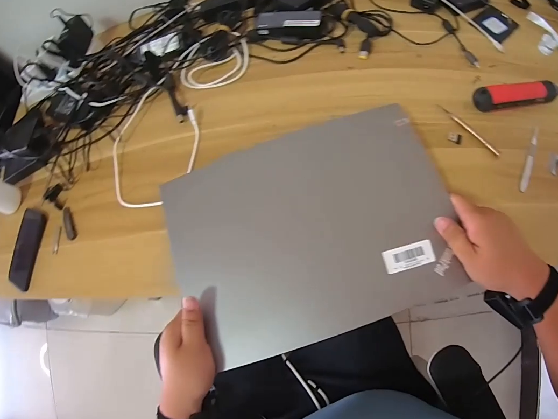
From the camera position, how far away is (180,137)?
47.6 centimetres

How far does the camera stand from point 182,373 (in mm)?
304

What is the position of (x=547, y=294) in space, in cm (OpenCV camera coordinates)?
(28.5, 7.9, 25.9)

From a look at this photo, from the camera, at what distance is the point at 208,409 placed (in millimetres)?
325

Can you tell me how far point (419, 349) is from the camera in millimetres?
936

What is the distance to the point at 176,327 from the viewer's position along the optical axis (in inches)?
13.08

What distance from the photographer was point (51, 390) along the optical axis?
1.093 m

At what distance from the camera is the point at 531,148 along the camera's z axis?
14.85 inches

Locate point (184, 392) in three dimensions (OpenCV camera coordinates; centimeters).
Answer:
(-10.3, 18.8, 30.0)

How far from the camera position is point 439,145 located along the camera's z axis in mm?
402

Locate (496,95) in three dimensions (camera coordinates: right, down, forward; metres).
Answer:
(0.296, -0.172, 0.373)

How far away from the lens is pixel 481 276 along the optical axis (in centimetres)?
29.6
